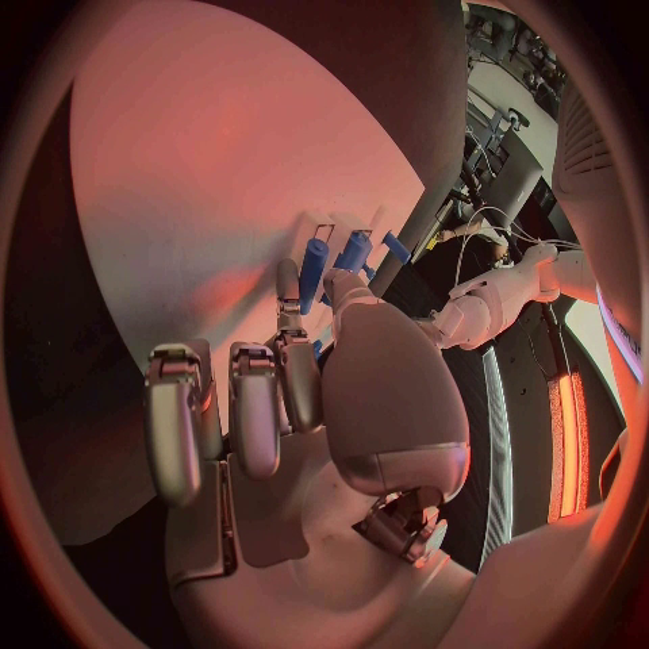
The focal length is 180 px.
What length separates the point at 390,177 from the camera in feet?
0.495

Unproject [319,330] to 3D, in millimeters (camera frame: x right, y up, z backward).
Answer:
(0, -9, -307)

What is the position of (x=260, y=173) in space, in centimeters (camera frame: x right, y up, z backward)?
(-2.7, 5.4, -6.9)

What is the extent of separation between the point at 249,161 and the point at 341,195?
7.7 centimetres

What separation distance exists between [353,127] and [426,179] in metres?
0.240

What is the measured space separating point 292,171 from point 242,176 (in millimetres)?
28

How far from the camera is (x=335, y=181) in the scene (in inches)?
4.24

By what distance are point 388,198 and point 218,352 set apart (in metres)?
0.208

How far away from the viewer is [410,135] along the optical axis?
0.126 m

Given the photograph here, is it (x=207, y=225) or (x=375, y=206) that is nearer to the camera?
(x=207, y=225)

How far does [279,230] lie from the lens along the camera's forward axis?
4.03 inches

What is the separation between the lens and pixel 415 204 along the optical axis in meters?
0.268

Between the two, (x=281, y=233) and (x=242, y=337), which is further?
(x=242, y=337)

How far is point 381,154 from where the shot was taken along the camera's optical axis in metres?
0.119

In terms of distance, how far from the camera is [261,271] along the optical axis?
11.3 centimetres

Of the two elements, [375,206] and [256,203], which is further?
[375,206]

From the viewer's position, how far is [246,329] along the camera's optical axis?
14.1 centimetres
